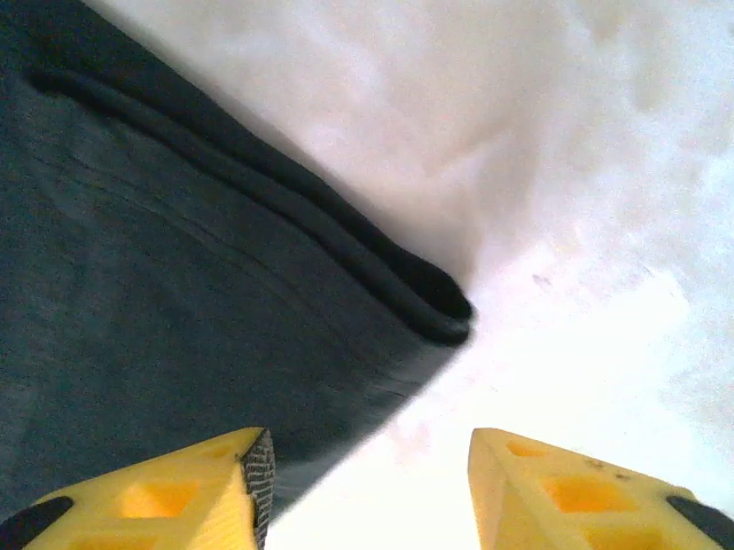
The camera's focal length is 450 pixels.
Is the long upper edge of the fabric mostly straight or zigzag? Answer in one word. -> Straight
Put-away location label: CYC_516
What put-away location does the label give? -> The label gives the put-away location CYC_516.
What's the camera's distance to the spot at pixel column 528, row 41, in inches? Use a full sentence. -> Along the camera's viewing axis, the spot at pixel column 528, row 41 is 3.7 inches out.
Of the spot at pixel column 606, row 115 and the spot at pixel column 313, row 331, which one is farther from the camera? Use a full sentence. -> In terms of distance to the camera, between the spot at pixel column 313, row 331 and the spot at pixel column 606, row 115 the larger belongs to the spot at pixel column 313, row 331.
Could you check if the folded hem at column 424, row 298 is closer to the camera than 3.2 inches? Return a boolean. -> False
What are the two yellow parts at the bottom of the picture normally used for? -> They are gripper fingers, used for grasping and holding objects.
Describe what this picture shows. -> A dark piece of cloth with a folded edge lies on a pale, mottled surface, with two yellow gripper fingers at the bottom.
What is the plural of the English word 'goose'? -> Geese
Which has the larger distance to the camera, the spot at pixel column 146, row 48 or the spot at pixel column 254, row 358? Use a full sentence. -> When the spot at pixel column 146, row 48 and the spot at pixel column 254, row 358 are compared by camera distance, the farther is the spot at pixel column 254, row 358.
